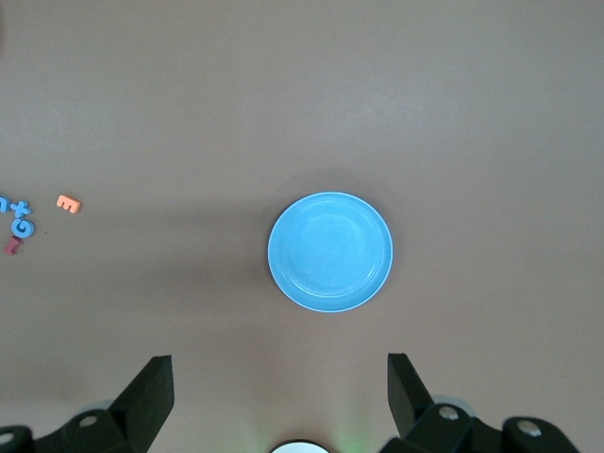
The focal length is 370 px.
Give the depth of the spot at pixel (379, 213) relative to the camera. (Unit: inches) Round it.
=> ~23 in.
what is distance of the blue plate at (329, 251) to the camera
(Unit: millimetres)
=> ~595 mm.
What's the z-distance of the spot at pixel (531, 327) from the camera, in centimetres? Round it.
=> ~61 cm.
